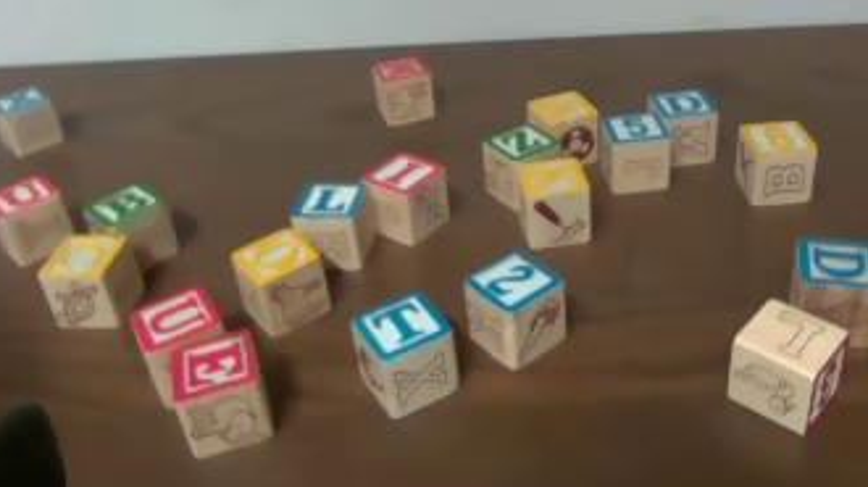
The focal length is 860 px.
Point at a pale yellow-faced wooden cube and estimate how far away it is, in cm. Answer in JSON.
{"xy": [90, 275], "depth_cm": 36.5}
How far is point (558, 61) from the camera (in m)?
0.588
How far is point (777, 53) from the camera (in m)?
0.572
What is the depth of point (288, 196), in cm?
46.4
